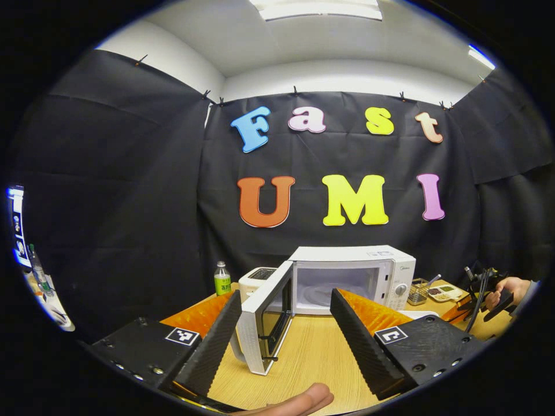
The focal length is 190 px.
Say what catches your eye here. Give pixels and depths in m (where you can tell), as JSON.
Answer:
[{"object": "white microwave oven", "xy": [352, 277], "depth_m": 0.597}, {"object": "pale wooden table", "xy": [321, 352]}]

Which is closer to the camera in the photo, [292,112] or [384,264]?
[384,264]

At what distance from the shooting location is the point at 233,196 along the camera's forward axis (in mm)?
969

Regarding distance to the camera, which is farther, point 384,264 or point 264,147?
point 264,147

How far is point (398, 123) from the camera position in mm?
852

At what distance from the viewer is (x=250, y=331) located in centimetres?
21.8

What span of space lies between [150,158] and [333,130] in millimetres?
990

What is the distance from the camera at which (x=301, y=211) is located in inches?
35.69

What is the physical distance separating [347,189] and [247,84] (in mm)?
1339

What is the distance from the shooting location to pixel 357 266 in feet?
1.530

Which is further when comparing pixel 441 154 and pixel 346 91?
pixel 346 91

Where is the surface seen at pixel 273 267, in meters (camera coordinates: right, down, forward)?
(-0.022, 0.338, 0.887)

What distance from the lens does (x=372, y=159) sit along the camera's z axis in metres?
0.871

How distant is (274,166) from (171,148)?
0.573 m

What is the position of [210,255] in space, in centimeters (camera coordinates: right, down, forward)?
(-37.5, 29.3, 94.4)

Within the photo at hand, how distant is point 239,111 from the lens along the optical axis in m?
1.069

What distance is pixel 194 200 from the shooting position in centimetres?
92.4

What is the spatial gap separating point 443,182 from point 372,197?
0.475 m
